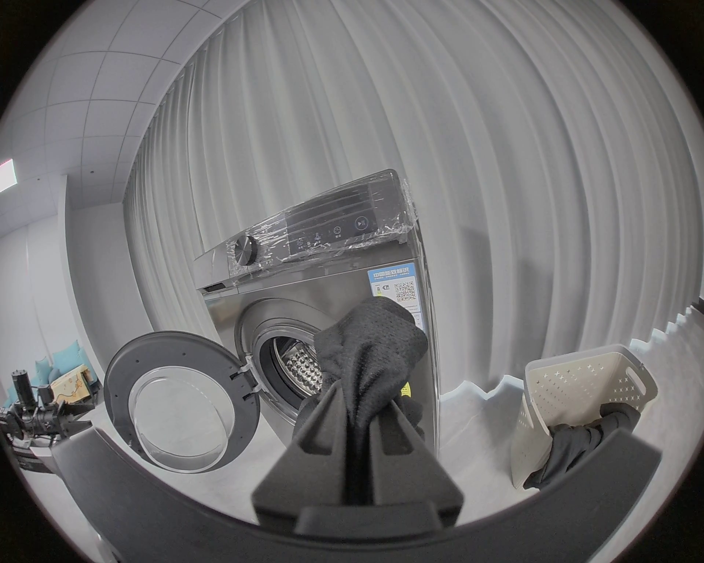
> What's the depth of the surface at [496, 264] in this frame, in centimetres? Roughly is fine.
About 56 cm.
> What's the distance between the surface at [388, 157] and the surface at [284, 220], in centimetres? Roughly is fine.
About 54 cm.
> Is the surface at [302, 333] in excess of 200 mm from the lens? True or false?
True.
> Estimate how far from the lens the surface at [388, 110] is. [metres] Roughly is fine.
About 0.52 m.
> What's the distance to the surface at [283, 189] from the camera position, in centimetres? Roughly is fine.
About 83 cm.
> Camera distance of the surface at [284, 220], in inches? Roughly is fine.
About 12 in.
